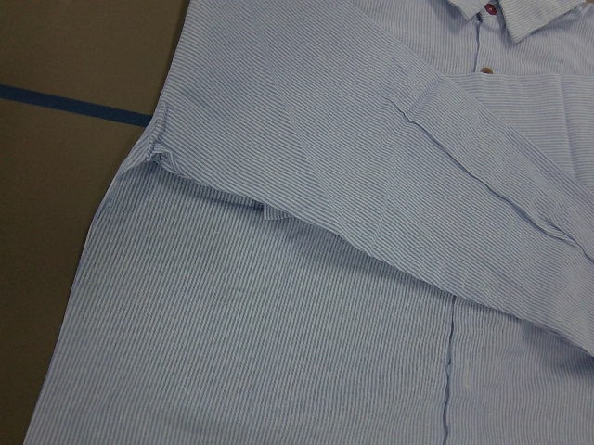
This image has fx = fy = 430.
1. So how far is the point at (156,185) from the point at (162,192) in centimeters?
0.6 cm
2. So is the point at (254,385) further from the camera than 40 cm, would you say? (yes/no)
no
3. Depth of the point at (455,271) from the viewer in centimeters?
32.9 cm
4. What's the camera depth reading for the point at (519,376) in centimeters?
32.3 cm
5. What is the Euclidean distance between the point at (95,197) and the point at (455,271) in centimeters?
26.5 cm
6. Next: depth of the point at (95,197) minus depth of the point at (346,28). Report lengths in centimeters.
-7.2 cm
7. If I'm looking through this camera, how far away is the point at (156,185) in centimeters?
30.0 cm
